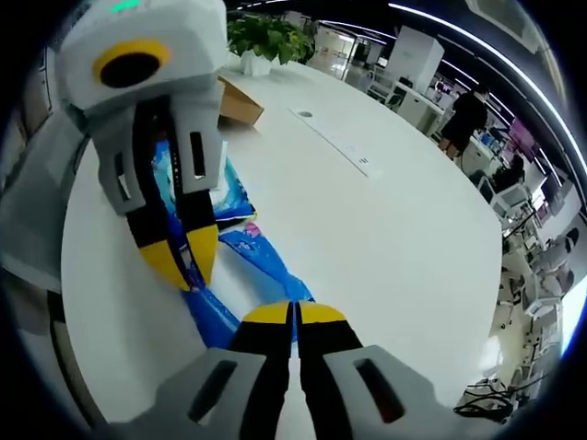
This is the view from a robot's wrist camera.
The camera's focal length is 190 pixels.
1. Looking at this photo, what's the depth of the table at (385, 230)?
10.9 inches
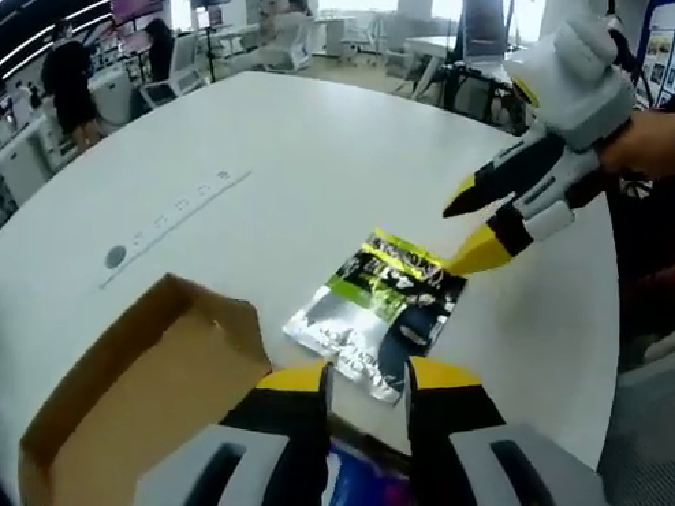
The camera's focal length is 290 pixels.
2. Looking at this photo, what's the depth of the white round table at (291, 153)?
18.0 inches
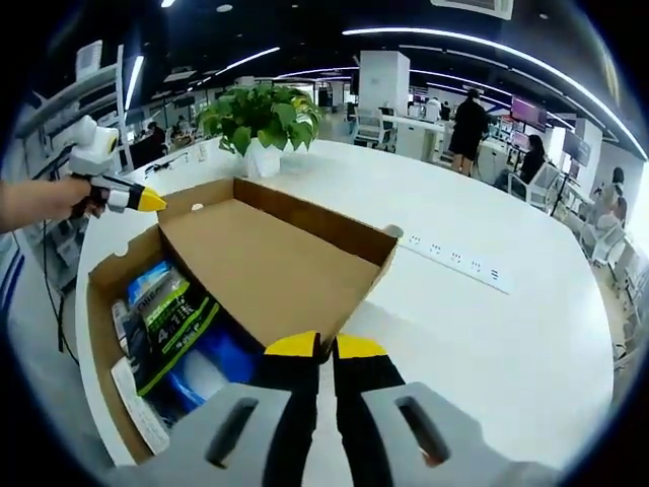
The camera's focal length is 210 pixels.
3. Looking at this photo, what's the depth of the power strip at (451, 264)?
12.3 inches
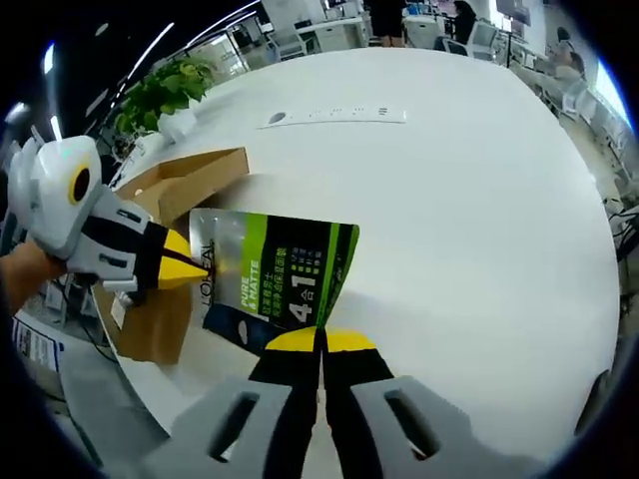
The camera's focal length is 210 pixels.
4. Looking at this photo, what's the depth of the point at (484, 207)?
7.0 inches
